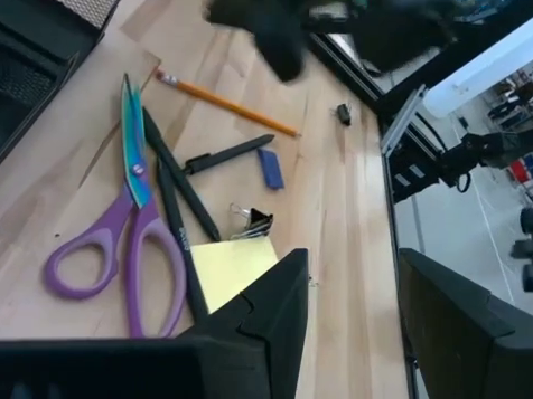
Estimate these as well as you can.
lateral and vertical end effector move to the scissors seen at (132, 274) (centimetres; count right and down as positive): (-13.1, +6.7)
